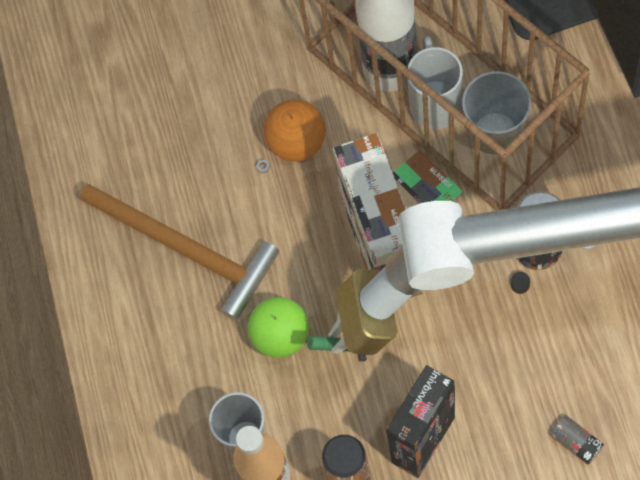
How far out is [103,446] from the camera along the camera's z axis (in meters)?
2.251

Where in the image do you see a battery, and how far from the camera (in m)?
(577, 439), 2.173 m

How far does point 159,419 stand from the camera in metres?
2.258

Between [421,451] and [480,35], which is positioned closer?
[421,451]

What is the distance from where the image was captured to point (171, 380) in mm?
2275

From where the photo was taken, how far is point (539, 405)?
2225 millimetres

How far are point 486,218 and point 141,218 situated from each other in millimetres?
587

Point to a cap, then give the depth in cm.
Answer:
(520, 282), 226.8 cm

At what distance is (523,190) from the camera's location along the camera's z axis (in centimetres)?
231.9

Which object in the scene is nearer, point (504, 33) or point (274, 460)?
point (274, 460)

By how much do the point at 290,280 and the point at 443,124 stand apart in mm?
301

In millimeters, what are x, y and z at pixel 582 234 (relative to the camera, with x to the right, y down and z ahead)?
(289, -6, 1903)

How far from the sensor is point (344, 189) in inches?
86.91

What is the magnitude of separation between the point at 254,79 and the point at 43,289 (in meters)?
0.942

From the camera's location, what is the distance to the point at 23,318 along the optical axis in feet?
10.450

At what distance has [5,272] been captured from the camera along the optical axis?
322.0 cm

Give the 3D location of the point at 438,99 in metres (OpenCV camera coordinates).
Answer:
(0.148, -0.176, 2.168)

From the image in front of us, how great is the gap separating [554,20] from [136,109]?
1.952 ft

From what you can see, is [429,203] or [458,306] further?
[458,306]
